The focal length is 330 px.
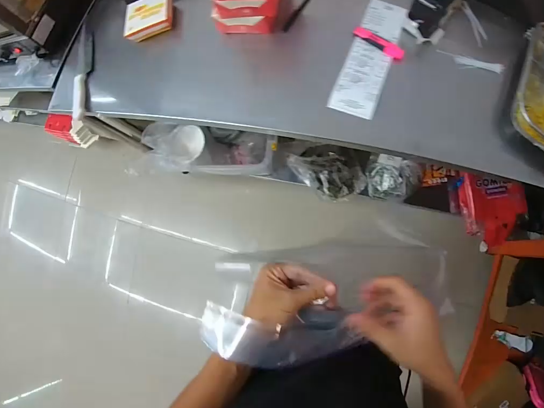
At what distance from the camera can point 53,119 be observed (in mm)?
1403

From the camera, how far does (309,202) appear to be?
1.257 m

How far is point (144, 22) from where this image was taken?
2.006ft

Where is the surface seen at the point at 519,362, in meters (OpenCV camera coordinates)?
(1.008, 0.657, 0.953)

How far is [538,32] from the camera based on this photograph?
0.462 metres

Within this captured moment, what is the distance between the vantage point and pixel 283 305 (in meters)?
0.371

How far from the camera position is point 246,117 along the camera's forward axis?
3.586 ft

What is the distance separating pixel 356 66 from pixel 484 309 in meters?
1.054

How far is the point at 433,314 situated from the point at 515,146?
0.468 meters

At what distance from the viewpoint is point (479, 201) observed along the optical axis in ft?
3.373

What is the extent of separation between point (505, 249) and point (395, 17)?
36.04 inches

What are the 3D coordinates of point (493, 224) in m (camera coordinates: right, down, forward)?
(0.830, 0.077, 1.038)

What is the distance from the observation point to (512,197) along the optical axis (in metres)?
0.983

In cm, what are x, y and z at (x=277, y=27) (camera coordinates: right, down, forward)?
(0.7, -35.6, 59.8)

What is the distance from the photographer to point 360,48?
22.25 inches

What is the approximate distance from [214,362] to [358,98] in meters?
0.468
